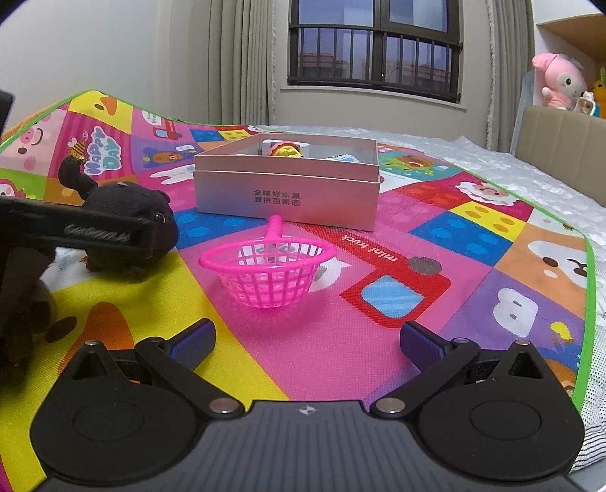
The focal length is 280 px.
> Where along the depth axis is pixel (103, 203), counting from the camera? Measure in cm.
17.2 cm
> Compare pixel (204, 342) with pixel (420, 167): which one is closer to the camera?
pixel (204, 342)
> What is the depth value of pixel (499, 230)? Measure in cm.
29.3 cm
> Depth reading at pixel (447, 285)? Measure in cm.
19.6 cm
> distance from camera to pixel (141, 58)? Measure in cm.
100.3 cm
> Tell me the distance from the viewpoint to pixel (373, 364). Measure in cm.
13.6 cm
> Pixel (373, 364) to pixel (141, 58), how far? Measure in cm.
164.7 cm
